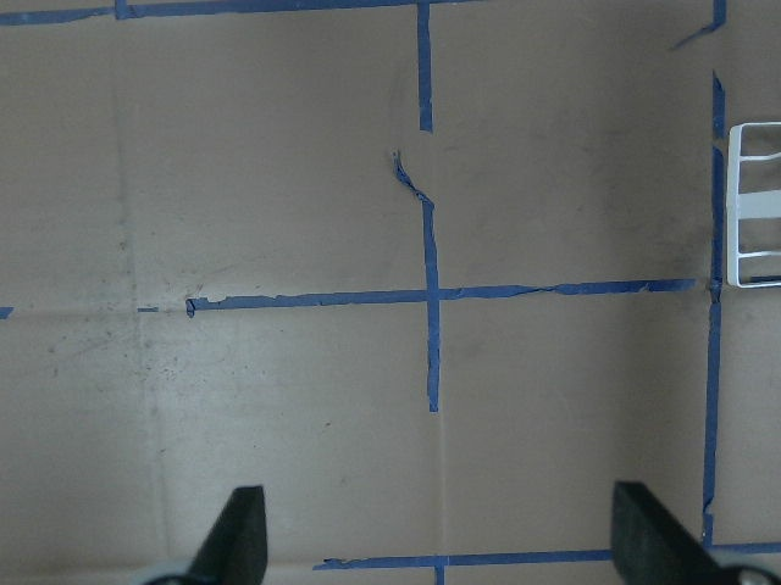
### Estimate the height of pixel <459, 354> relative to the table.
Its height is 0.0 cm.

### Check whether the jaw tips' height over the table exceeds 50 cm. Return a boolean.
false

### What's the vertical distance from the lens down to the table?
It's 46.9 cm up.

